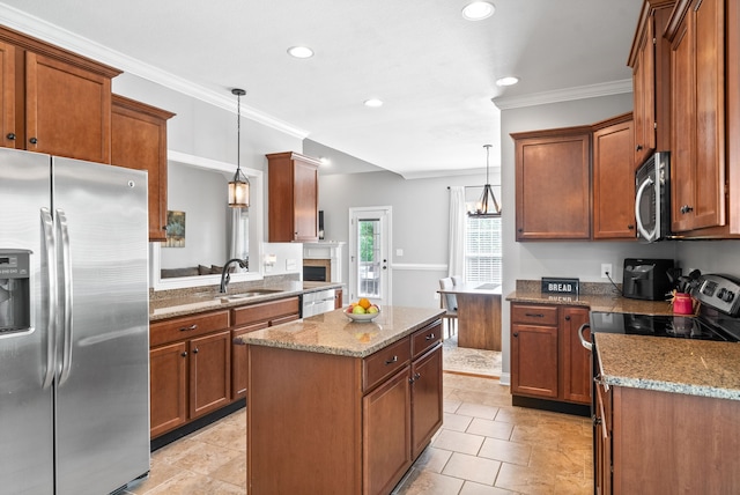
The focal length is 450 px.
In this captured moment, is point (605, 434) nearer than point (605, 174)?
Yes

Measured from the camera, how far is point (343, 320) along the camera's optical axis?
8.59ft

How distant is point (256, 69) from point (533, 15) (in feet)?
6.62

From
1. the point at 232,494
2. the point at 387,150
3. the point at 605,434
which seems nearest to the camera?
the point at 605,434

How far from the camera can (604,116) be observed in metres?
3.91

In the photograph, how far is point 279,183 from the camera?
4695 millimetres

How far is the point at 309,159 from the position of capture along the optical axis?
4.85 meters

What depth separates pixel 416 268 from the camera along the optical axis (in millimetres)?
8523

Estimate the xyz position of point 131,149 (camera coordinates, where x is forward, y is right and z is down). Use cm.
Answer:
(303, -159, -65)

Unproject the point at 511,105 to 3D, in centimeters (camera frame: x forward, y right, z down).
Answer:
(422, 132, -132)

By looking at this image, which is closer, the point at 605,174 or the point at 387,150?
the point at 605,174

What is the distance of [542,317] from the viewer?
11.6 ft

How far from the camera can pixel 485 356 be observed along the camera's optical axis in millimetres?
5316

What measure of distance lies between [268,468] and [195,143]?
2.82 meters

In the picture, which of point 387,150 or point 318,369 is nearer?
point 318,369

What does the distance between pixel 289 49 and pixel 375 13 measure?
76 cm

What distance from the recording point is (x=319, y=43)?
3045 millimetres

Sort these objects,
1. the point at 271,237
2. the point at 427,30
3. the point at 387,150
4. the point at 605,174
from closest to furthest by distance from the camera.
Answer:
1. the point at 427,30
2. the point at 605,174
3. the point at 271,237
4. the point at 387,150

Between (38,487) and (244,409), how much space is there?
69.5 inches

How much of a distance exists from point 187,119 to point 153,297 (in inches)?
59.6

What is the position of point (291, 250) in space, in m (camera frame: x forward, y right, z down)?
(5.06, -0.87, 0.03)

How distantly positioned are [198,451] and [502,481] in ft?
6.20

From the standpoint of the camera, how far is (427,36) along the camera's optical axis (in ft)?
9.64
